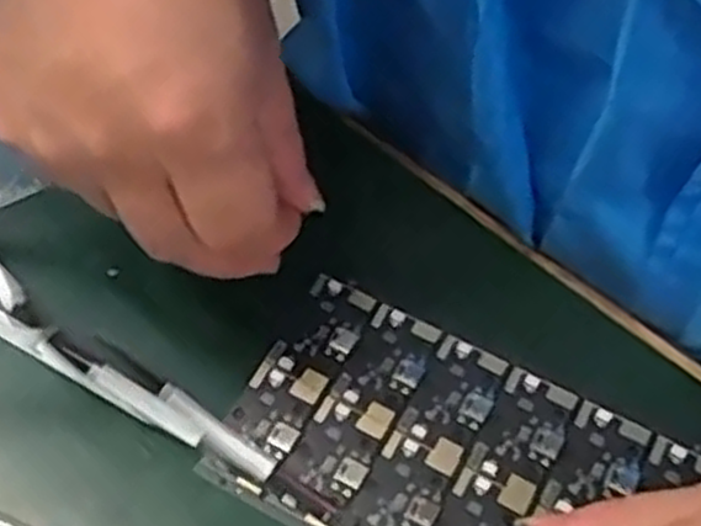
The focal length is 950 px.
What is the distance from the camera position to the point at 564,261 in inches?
12.08

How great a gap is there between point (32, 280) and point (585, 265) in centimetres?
17.8

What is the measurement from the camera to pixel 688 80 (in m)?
0.227

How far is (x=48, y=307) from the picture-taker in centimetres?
30.0

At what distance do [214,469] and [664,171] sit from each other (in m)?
0.149

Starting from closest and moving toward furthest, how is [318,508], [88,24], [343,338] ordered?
[88,24]
[318,508]
[343,338]

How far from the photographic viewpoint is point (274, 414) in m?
0.283

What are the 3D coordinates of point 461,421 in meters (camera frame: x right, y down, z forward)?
(0.033, 0.047, 0.282)

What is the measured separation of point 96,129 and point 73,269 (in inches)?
4.29

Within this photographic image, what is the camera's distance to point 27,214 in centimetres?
31.3

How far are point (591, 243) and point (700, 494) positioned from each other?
8.1 centimetres

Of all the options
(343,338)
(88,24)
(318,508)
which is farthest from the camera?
(343,338)

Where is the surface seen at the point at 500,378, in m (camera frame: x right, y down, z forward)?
(0.045, 0.035, 0.290)

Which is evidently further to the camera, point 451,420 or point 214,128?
point 451,420

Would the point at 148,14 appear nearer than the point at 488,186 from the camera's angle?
Yes

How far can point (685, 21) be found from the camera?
0.212 metres

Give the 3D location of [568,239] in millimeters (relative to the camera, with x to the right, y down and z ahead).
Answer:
(67, -7, 296)

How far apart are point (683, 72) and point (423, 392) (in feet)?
0.386

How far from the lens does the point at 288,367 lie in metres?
0.290

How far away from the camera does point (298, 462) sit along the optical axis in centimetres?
27.5

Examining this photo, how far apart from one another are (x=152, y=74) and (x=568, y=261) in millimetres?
156

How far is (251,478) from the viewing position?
27.2 centimetres

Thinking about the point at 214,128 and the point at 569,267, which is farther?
the point at 569,267
